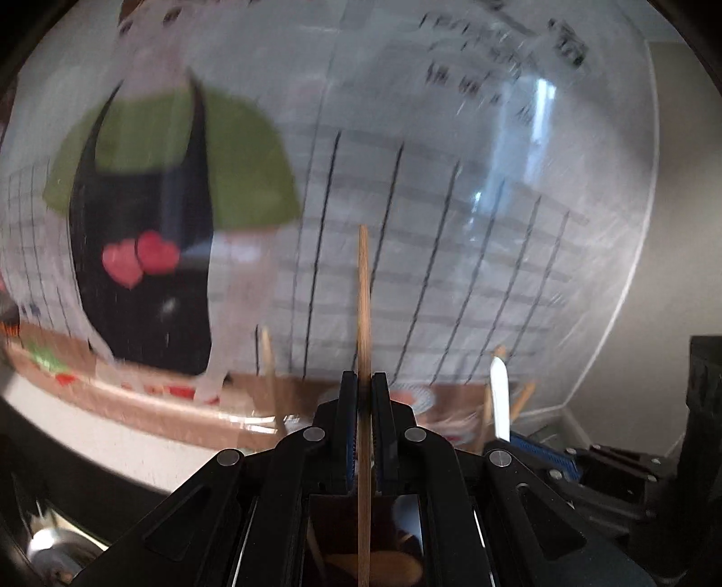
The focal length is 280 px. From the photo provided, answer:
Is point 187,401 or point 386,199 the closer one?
point 386,199

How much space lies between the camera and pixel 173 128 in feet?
0.411

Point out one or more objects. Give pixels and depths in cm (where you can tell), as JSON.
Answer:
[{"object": "thin wooden chopstick", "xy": [363, 316]}, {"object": "cartoon sticker", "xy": [148, 212], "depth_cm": 14.8}]

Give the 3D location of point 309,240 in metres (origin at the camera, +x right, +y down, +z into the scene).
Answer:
(-0.035, -0.043, 0.179)

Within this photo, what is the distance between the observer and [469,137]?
0.512 ft

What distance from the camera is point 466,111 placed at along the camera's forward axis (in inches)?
5.77

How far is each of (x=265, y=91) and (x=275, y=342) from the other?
0.603 ft

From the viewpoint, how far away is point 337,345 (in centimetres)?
22.0

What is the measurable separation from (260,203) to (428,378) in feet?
0.677

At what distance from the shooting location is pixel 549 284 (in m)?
0.222

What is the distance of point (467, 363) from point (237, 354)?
20.9 centimetres

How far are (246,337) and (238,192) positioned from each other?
11.0 centimetres

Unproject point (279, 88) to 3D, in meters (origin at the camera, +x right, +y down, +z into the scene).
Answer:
(-0.052, -0.135, 0.128)

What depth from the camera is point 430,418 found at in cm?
27.9

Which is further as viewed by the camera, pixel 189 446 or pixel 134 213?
pixel 189 446

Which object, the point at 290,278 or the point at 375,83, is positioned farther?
the point at 290,278

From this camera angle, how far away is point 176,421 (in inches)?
9.03

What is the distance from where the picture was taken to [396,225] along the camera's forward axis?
0.594ft
